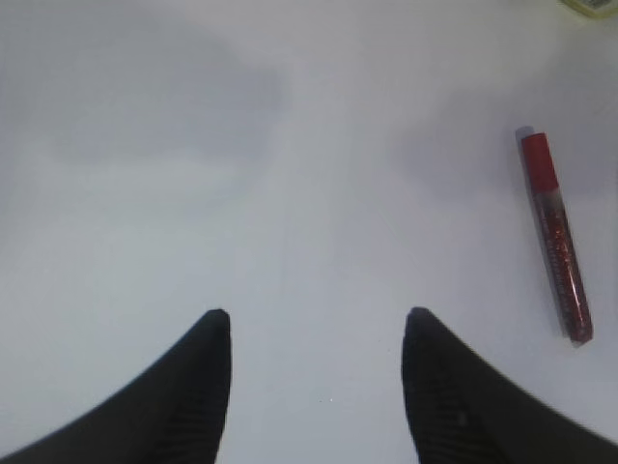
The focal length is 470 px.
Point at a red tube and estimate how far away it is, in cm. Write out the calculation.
Location: (535, 147)
Opposite edges: (532, 135), (582, 343)
Size in the image = sqrt((582 - 532)^2 + (343 - 135)^2) = 214 px
Physical size: about 12.5 cm
Distance = focal length * physical size / size in the image = 470 * 12.5 / 214 = 27.5 cm
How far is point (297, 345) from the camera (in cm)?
27.9
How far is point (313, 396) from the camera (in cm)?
28.2
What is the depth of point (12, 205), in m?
0.26
